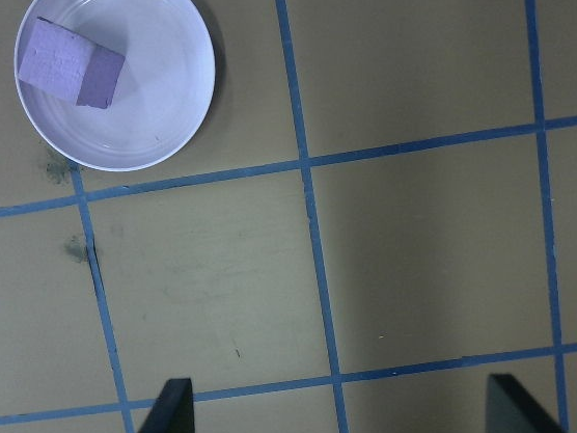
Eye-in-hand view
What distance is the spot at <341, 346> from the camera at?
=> It's roughly 20.6 inches from the lens.
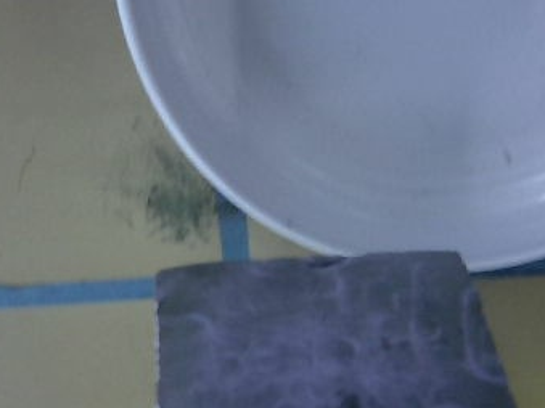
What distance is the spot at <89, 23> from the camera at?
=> It's roughly 9.1 inches from the lens.
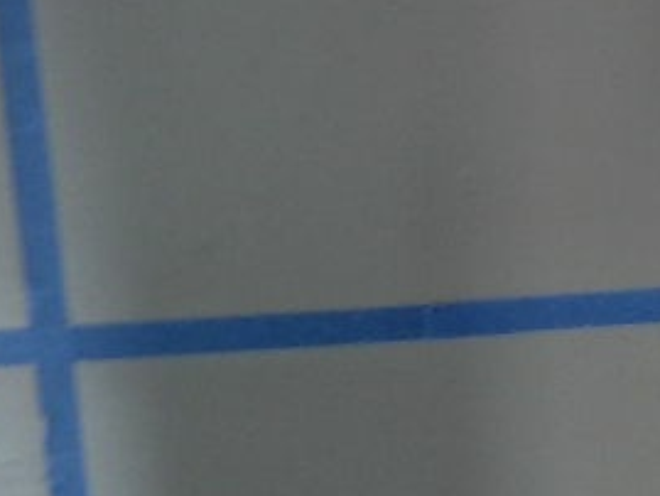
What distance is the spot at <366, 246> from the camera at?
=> It's roughly 12.0 inches from the lens.
